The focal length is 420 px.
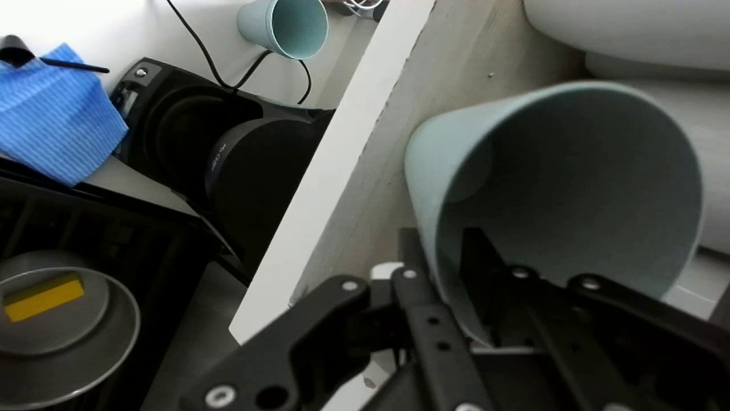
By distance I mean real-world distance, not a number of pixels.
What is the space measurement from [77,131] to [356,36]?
473mm

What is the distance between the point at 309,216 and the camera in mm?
234

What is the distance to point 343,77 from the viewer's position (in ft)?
2.505

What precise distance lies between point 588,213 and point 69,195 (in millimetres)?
624

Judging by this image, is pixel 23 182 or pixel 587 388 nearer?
pixel 587 388

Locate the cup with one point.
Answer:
[422,154]

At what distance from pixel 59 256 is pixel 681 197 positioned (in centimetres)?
64.6

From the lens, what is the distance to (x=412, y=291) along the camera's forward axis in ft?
0.385

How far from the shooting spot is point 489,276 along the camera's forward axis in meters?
0.135

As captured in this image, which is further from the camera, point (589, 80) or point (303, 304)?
point (589, 80)

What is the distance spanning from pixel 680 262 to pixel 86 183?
0.673m

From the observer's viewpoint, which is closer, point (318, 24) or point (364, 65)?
point (364, 65)

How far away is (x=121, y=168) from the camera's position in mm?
608

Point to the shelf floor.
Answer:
(376, 194)

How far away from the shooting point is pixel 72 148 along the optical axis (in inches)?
21.86

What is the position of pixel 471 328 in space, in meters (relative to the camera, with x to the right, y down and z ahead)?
(0.033, 0.038, 0.132)

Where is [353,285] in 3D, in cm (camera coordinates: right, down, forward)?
(-0.4, 2.2, 11.9)

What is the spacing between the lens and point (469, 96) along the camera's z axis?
268mm

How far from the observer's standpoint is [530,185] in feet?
0.723
